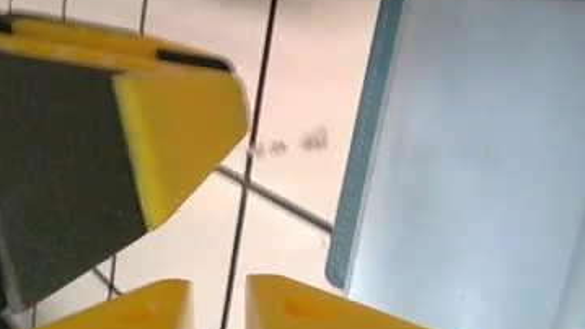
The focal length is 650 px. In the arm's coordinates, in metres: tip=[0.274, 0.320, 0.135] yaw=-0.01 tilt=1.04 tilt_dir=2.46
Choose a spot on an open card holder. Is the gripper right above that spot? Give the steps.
Open card holder: at (549, 165)
Going straight down, the gripper lands at: (577, 232)
Offset right in the picture: about -0.005 m
Offset up in the picture: about 0.016 m
Picture right, in the arm's axes = (cos(yaw), sin(yaw)) = (cos(-0.01), sin(-0.01)) = (1.000, -0.010)
Picture up, in the arm's axes = (-sin(yaw), cos(yaw)) = (0.010, 1.000)
Move = offset right * picture right + offset up * picture up = -0.005 * (1.000, -0.010) + 0.016 * (0.010, 1.000) = (-0.005, 0.016) m
Goal = tip + move = (0.274, 0.320) + (-0.005, 0.016) = (0.269, 0.336) m
Length of the move = sqrt((-0.005)^2 + 0.016^2) = 0.017 m
Lined up (within 0.02 m)? 0.017 < 0.02, so yes
